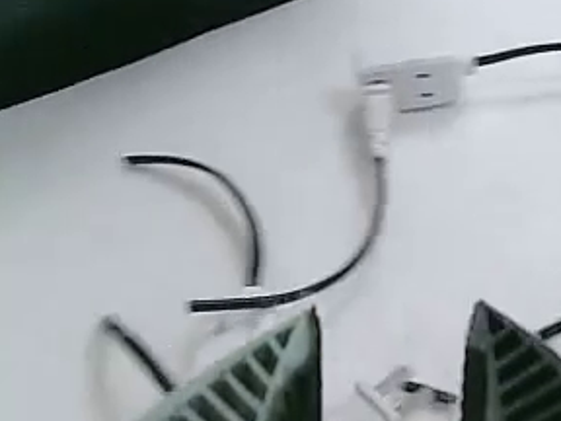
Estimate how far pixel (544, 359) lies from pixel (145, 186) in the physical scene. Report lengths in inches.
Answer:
About 13.5 in, straight-line.
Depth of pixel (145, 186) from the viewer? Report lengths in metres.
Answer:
Somewhere near 0.443 m.
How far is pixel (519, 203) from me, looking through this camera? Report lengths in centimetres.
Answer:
Estimated at 36.1 cm.
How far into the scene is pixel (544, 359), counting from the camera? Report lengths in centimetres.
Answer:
Depth: 11.6 cm.
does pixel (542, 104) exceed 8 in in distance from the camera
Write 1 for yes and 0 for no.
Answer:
1
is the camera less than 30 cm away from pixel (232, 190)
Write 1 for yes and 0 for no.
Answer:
0
